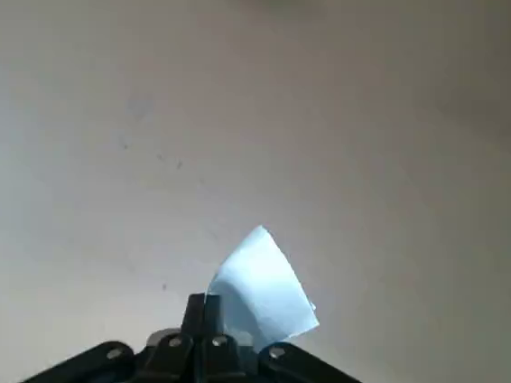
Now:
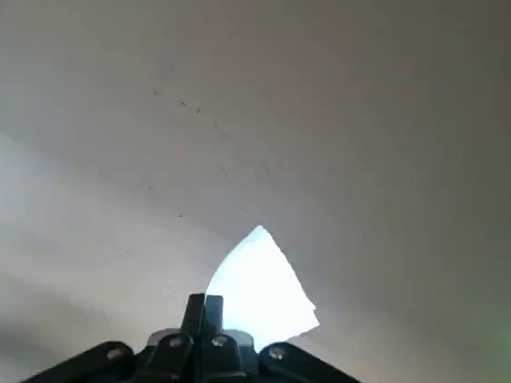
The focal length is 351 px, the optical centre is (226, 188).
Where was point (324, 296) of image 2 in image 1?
[337, 364]
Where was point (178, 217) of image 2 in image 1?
[162, 287]
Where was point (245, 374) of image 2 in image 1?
on the gripper
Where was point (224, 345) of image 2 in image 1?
on the gripper
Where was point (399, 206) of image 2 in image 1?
[423, 262]
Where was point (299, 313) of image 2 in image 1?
moved
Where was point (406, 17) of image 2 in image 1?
[433, 44]
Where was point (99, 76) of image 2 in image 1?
[53, 128]
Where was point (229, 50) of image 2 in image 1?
[215, 90]
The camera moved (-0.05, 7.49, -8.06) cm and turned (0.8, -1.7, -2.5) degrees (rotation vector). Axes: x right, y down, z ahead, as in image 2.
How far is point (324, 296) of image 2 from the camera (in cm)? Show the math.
Same point in image 1: (337, 364)
Lens distortion: small
Corrected for the turn = (337, 364) rotated by (-0.8, 1.7, 2.5) degrees = (341, 377)
Parallax in y = 377 − 296 = 81 px
Pixels from centre = 377 − 188 = 189 px
Depth = (focal length × move down − pixels from centre × move ahead) / parallax = (351 × 7.49 − 189 × (-8.06)) / 81 = (2628.99 − (-1523.34)) / 81 = 4152.33 / 81 = 51.3 cm
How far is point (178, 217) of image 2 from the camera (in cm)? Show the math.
Same point in image 1: (162, 287)
Lens distortion: small
Corrected for the turn = (162, 287) rotated by (-0.8, 1.7, 2.5) degrees = (168, 289)
Parallax in y = 289 − 217 = 72 px
Pixels from centre = 289 − 188 = 101 px
Depth = (focal length × move down − pixels from centre × move ahead) / parallax = (351 × 7.49 − 101 × (-8.06)) / 72 = (2628.99 − (-814.06)) / 72 = 3443.05 / 72 = 47.8 cm
